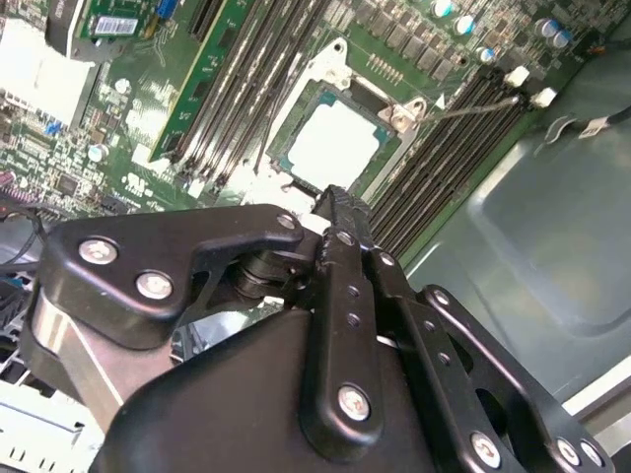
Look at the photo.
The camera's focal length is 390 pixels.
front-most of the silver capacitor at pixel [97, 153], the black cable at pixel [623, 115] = the black cable
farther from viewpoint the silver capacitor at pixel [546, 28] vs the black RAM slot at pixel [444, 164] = the black RAM slot
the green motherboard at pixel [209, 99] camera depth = 0.221 m
